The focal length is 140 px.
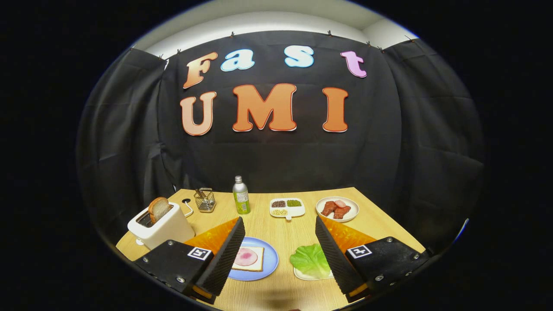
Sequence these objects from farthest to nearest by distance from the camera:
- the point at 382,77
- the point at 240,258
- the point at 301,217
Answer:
the point at 382,77 > the point at 301,217 > the point at 240,258

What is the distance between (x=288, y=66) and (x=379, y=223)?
3.448 feet

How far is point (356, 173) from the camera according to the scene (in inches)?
33.40

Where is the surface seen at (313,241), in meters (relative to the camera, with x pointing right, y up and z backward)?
(0.112, -0.314, -0.401)

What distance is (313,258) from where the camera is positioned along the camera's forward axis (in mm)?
312

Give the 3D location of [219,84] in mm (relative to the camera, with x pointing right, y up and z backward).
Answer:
(-381, 556, -701)

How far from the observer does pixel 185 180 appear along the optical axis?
0.939 metres

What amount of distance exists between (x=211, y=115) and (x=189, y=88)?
0.340 metres

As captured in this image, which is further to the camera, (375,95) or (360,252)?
(375,95)

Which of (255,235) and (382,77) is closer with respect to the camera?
(255,235)

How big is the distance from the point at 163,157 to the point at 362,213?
4.378 feet

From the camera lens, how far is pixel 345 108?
0.734 metres

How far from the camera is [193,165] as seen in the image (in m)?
0.884

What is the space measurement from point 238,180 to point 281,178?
0.355 m

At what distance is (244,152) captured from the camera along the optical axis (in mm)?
820

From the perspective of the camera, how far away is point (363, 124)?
0.756m

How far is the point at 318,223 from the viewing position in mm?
129

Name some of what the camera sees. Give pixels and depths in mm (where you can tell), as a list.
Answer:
- toasted bread slice [159,209]
- white toaster [162,228]
- blue plate [269,263]: 299 mm
- wire basket [204,199]
- green lettuce leaf [309,260]: 307 mm
- green label [240,196]: 546 mm
